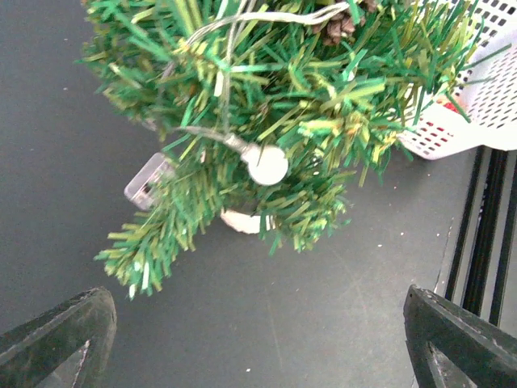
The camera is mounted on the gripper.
(1) Find x, y, z, in millimetres, such that the white bulb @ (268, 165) is at the fingertip point plus (x, y, z) along the camera axes x right, y down, z forward.
Solution: (3, -45, 28)
